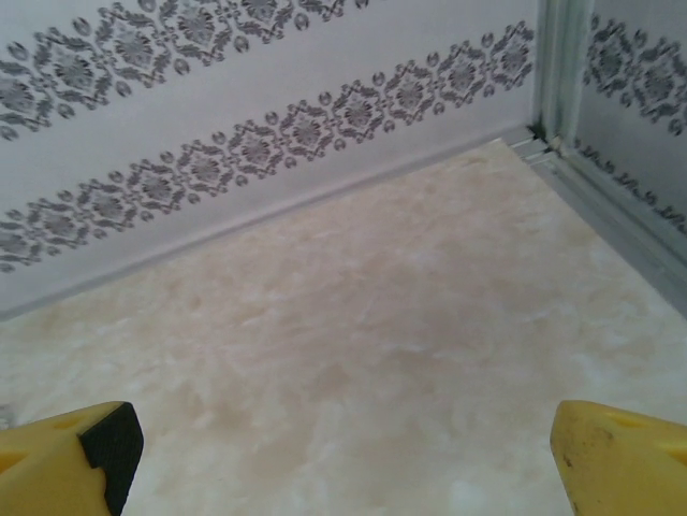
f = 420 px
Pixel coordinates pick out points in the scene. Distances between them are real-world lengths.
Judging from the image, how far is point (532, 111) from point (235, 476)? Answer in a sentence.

They're about 494 millimeters apart.

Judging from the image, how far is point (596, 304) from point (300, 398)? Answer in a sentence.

They're about 235 millimeters apart.

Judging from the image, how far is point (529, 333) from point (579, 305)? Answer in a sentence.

They're about 44 millimeters apart.

